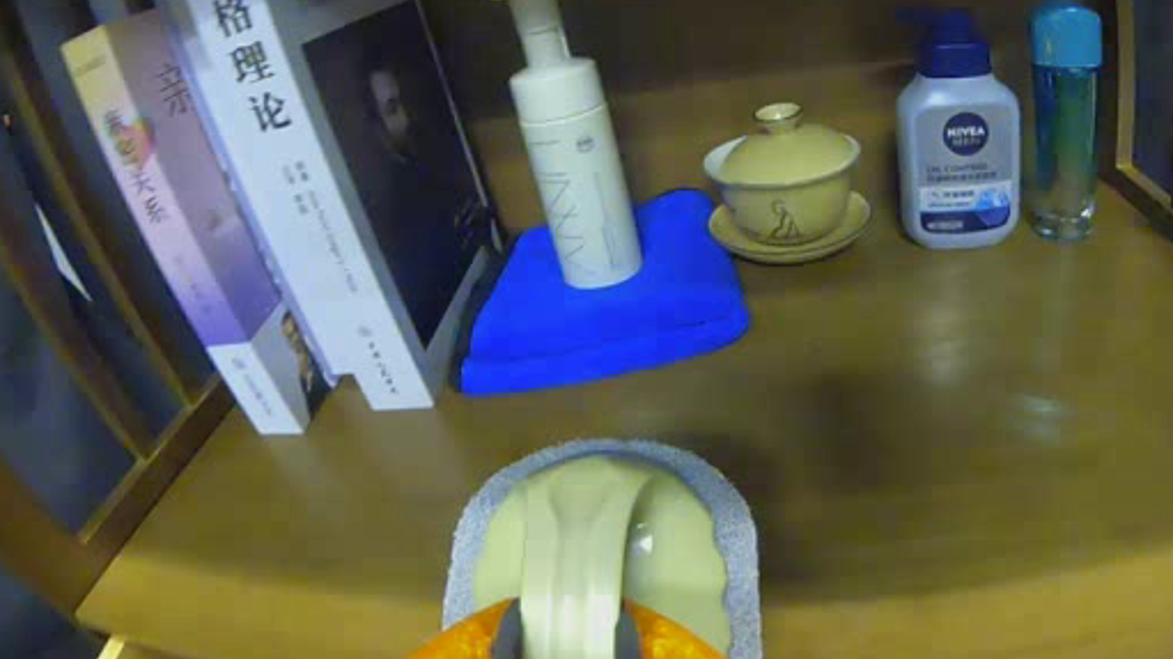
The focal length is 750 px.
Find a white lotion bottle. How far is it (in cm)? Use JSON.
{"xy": [558, 95], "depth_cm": 33.2}
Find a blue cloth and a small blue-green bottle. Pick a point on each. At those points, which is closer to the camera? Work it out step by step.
Blue cloth: at (558, 336), depth ≈ 34.0 cm
Small blue-green bottle: at (1070, 33), depth ≈ 27.0 cm
Compare the depths: 27.0 < 34.0
Closer to the camera: small blue-green bottle
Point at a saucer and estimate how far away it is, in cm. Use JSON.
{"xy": [742, 244], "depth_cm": 38.2}
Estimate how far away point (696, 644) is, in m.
0.114
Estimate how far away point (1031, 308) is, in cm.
30.0
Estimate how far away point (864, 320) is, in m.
0.328
